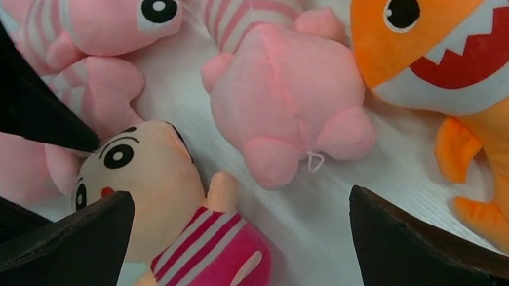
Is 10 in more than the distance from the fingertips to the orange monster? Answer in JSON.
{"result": true}
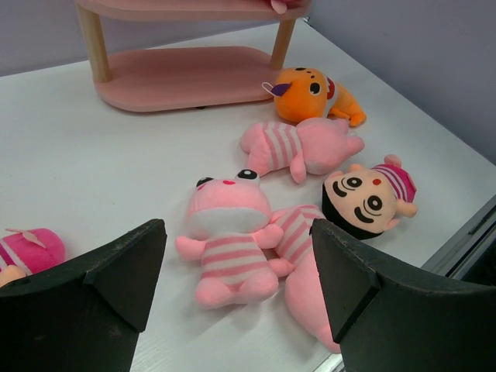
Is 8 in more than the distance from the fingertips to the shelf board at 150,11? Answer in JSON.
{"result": false}
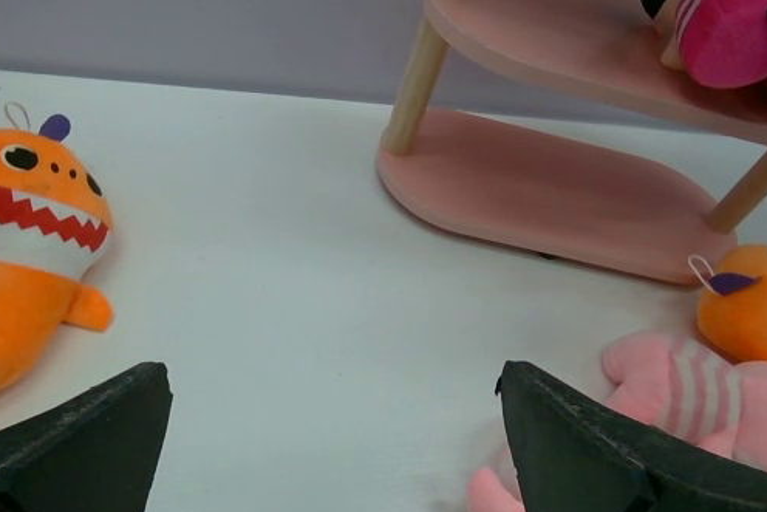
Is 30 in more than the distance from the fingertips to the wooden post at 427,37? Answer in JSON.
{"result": true}
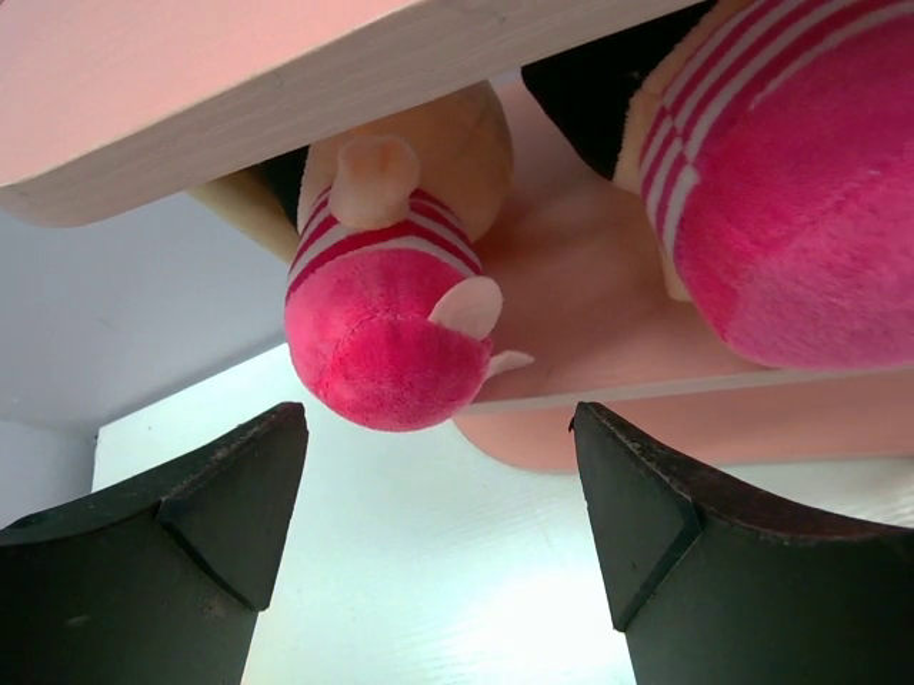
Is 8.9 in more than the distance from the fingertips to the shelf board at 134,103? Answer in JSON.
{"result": true}
